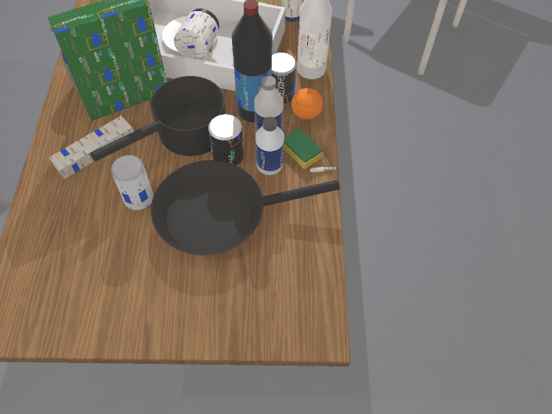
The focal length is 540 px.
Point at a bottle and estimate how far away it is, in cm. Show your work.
Location: (250, 58)
Opposite edges: (234, 61), (272, 61)
Size in pixels = 272 - 234 = 38 px
True size ≈ 8.3 cm
Distance from the camera = focal length · true size / size in pixels = 540 · 8.3 / 38 = 117.9 cm
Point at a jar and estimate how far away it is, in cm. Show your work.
Location: (197, 34)
Opposite edges: (184, 56), (209, 11)
Size in pixels = √((209 - 184)² + (56 - 11)²) = 51 px
True size ≈ 13.2 cm
Distance from the camera = focal length · true size / size in pixels = 540 · 13.2 / 51 = 139.8 cm
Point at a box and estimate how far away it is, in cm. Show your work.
Location: (83, 147)
Opposite edges: (56, 168), (128, 125)
Size in pixels = √((128 - 56)² + (168 - 125)²) = 84 px
True size ≈ 19.2 cm
Distance from the camera = focal length · true size / size in pixels = 540 · 19.2 / 84 = 123.4 cm
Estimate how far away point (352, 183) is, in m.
2.084
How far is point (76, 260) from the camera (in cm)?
113.5
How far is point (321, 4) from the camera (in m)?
1.243
